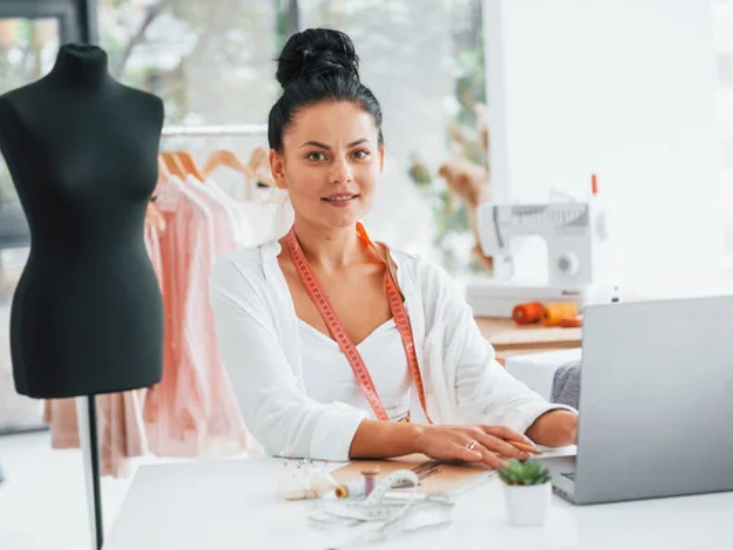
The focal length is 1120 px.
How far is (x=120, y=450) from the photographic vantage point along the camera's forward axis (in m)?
3.75

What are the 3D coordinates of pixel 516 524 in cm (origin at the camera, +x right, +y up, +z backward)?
(19, -32, -142)

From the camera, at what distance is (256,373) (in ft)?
6.37

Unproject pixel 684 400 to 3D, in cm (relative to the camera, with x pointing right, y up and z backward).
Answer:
(41, -16, -145)

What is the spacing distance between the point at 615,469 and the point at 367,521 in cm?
34

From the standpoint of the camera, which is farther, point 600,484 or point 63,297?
point 63,297

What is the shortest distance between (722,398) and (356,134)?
0.93 metres

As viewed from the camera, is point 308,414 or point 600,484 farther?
point 308,414

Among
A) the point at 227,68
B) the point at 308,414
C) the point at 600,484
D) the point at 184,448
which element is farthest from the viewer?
the point at 227,68

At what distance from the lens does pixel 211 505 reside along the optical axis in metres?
1.58

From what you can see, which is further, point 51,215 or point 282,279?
point 51,215

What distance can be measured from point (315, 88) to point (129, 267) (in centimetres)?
81

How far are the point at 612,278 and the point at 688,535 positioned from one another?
2.36 metres

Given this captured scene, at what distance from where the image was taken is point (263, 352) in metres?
1.96

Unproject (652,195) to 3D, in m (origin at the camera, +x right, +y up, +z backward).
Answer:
(1.34, 0.37, -5.27)

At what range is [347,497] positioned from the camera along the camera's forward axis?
1.56m

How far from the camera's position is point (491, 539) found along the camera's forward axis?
1373 millimetres

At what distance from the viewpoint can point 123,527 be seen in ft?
4.89

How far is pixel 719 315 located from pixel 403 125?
4651mm

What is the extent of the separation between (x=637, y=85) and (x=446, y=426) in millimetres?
3834

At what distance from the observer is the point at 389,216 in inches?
237

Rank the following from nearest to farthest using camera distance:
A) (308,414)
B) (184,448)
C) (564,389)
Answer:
(308,414) < (564,389) < (184,448)

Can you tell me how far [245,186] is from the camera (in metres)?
4.10
